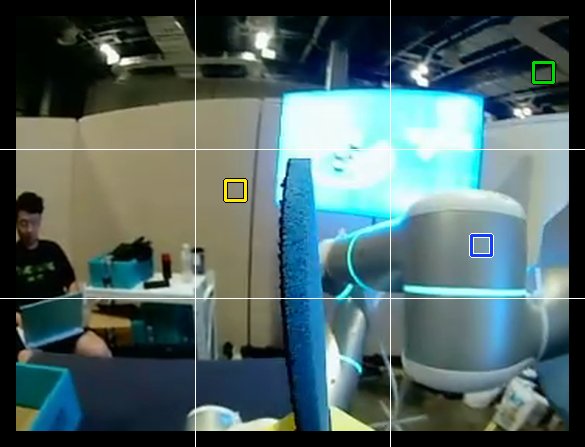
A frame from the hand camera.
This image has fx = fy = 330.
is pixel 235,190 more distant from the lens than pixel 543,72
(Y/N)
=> N.
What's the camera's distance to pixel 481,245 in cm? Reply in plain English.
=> Roughly 23 centimetres from the viewpoint.
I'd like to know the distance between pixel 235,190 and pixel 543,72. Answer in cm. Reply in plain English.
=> Roughly 550 centimetres.
